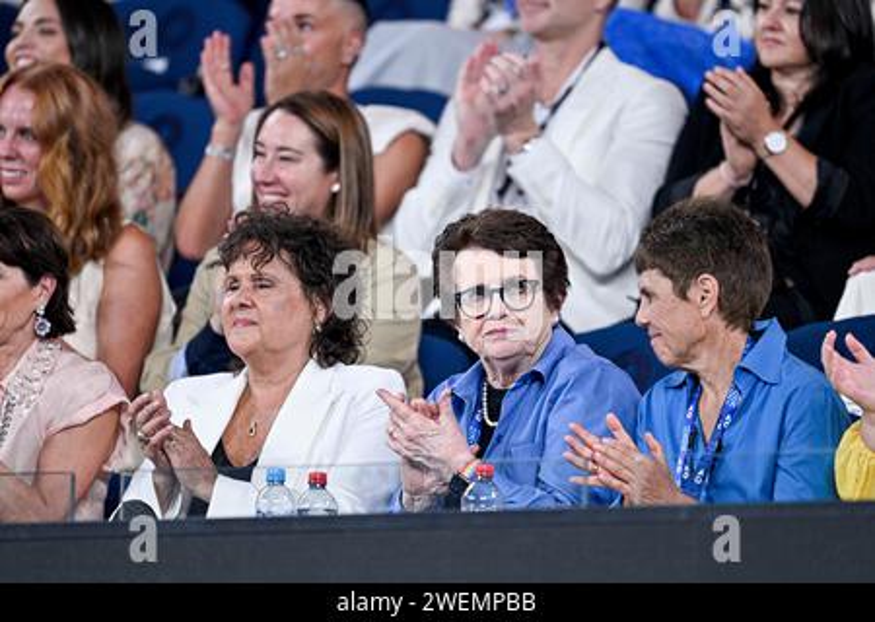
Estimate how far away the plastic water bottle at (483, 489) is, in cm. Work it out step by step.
Edge pixels: (480, 462), (480, 511)
True size ≈ 7.3 cm
Apparent size = 511 − 462 = 49 px
Focal length ≈ 4660 px
Distance = focal length × true size / apparent size = 4660 × 7.3 / 49 = 694.2 cm
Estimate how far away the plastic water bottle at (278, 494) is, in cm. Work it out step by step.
Edge pixels: (276, 466), (276, 516)
True size ≈ 7.6 cm
Apparent size = 516 − 466 = 50 px
Distance = focal length × true size / apparent size = 4660 × 7.6 / 50 = 708.3 cm
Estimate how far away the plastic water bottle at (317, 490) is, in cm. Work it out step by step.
Edge pixels: (317, 469), (317, 515)
True size ≈ 6.9 cm
Apparent size = 515 − 469 = 46 px
Distance = focal length × true size / apparent size = 4660 × 6.9 / 46 = 699.0 cm
